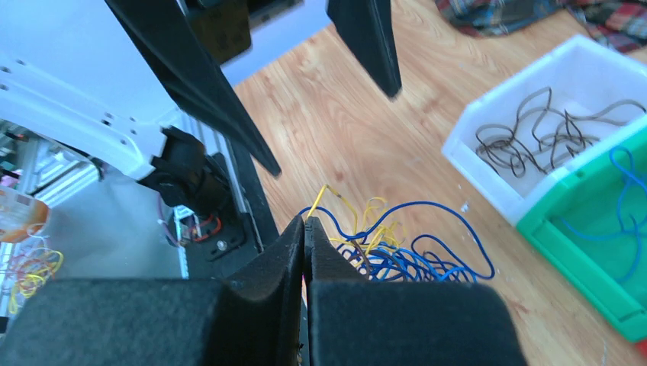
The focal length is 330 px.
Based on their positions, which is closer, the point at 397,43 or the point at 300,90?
the point at 397,43

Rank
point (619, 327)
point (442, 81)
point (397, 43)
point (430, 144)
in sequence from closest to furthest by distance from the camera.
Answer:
point (619, 327), point (430, 144), point (442, 81), point (397, 43)

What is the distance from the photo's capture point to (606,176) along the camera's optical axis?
29.6cm

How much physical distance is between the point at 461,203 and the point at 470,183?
28 mm

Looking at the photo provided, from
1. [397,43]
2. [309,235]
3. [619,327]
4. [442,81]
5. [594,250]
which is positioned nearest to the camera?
[309,235]

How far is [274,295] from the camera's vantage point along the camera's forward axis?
5.8 cm

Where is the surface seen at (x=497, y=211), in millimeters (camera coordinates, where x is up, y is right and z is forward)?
(-35, 201, 370)

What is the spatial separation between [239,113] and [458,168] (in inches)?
11.55

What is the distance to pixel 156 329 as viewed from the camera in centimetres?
3.1

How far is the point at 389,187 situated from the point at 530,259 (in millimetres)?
177

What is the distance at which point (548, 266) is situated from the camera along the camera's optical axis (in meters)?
0.326

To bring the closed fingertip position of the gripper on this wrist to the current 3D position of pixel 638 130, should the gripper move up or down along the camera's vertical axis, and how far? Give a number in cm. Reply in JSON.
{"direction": "up", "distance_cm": 6.3}

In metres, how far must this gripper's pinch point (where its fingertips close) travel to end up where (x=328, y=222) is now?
0.302

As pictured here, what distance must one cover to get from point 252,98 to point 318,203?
29.9 centimetres

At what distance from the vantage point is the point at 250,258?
467 millimetres

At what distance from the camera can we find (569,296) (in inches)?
12.14

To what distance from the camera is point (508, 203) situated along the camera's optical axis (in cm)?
33.3

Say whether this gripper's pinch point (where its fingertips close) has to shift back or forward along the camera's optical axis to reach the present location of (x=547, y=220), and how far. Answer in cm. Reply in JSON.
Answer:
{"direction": "forward", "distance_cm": 15.5}

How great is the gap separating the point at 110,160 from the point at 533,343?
491 mm

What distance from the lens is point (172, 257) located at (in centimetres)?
52.1

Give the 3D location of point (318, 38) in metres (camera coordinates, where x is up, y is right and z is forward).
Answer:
(0.289, -0.004, 0.662)

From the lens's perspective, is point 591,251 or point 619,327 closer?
point 619,327

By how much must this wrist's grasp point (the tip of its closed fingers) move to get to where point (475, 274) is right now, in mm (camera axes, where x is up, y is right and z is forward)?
(-79, 170, 196)

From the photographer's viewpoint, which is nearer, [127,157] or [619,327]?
[619,327]

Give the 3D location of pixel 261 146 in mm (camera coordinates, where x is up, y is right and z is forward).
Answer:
(18, -32, 176)

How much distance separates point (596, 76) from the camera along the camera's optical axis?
348 mm

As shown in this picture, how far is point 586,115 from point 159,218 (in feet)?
2.081
